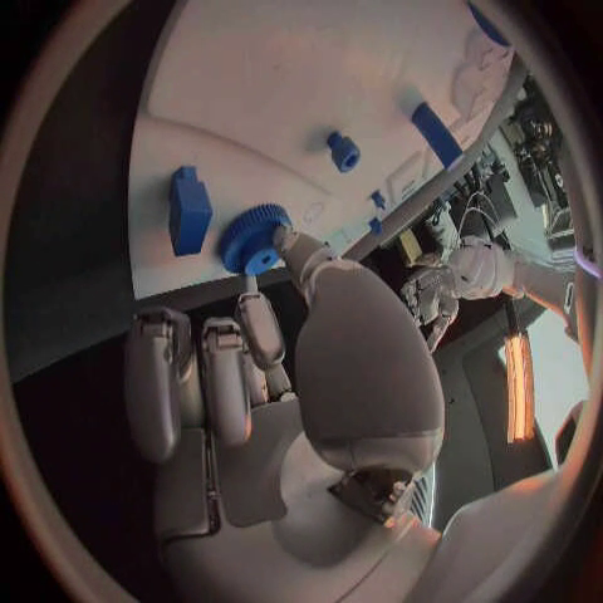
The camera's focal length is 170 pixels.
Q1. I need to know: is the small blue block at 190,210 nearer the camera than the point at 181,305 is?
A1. yes

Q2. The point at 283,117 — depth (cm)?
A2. 5.0cm.

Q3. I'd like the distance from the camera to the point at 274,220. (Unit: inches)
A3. 4.3in, roughly.

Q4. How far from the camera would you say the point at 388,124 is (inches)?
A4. Its depth is about 3.0in.

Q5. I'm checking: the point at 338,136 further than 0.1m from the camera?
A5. no

